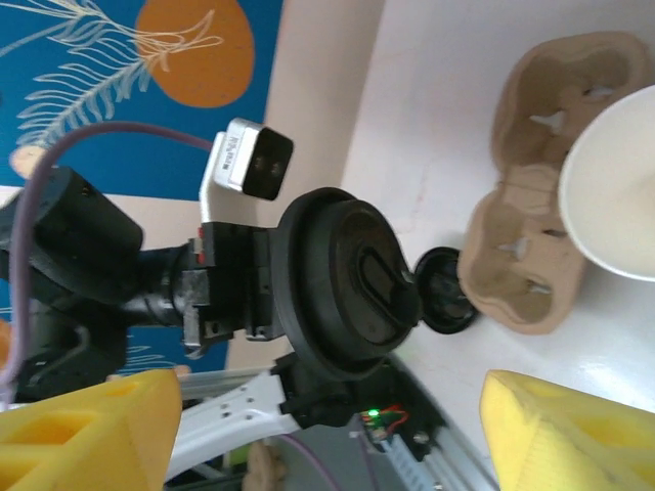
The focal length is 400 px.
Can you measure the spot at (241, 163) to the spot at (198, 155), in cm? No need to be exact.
Approx. 42 centimeters
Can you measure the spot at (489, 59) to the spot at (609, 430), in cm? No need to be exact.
Approx. 41 centimeters
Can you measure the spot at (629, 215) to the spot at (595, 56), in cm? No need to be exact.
Approx. 11 centimeters
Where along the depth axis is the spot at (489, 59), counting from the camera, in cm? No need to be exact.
Approx. 40 centimeters
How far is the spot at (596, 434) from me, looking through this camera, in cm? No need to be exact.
Approx. 7 centimeters
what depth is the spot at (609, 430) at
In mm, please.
Approx. 71 millimeters
